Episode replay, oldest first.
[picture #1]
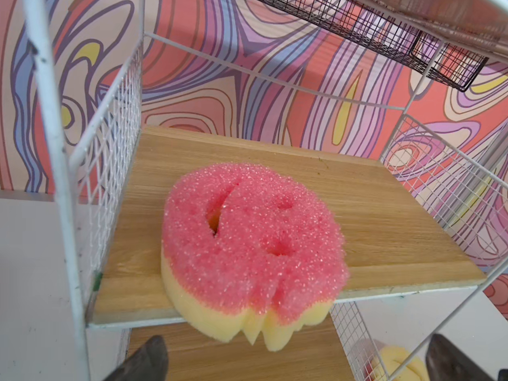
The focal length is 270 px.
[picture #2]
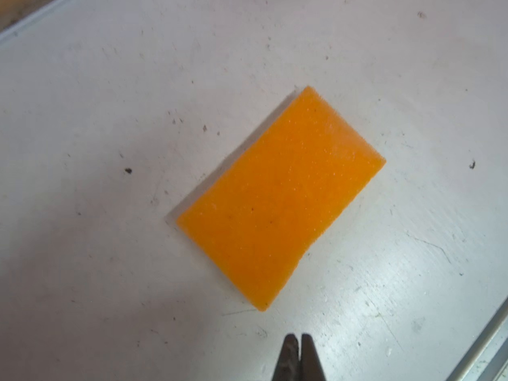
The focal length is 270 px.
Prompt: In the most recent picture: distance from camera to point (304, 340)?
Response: 3.5 in.

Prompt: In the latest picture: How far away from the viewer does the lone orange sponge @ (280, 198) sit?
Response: 6.4 in.

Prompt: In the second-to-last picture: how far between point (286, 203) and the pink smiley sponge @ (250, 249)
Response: 1.7 in.

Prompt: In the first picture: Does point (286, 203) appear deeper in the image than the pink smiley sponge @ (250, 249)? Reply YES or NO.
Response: YES.

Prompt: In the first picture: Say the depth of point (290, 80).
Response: 19.5 in.

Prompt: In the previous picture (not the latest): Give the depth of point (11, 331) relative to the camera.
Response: 13.9 in.

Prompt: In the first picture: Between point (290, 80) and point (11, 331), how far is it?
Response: 19.7 in.

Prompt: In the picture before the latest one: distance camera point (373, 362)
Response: 14.6 in.

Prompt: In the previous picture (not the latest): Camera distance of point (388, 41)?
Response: 16.9 in.

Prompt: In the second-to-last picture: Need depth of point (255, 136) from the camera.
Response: 21.5 in.

